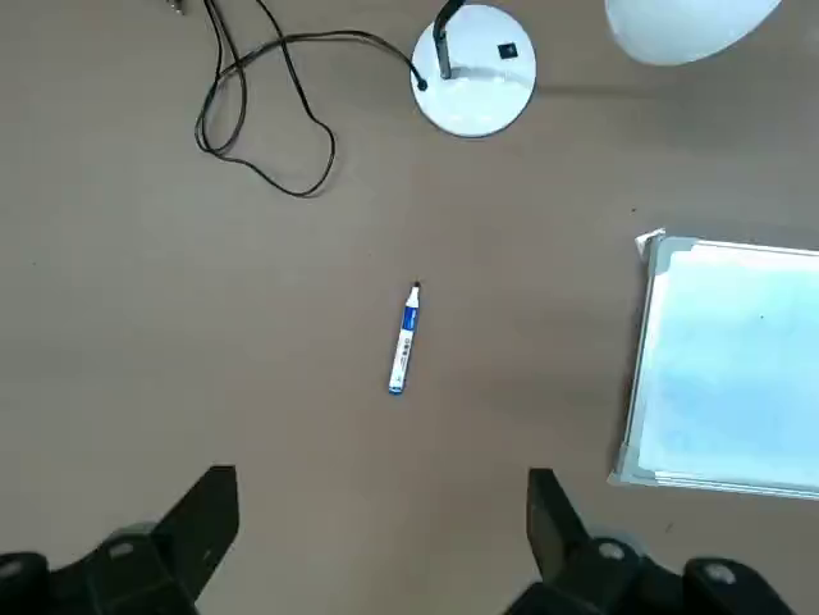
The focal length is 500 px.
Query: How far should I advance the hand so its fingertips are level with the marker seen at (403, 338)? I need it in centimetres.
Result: 43.0 cm
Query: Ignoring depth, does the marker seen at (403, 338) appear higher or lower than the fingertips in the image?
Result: higher
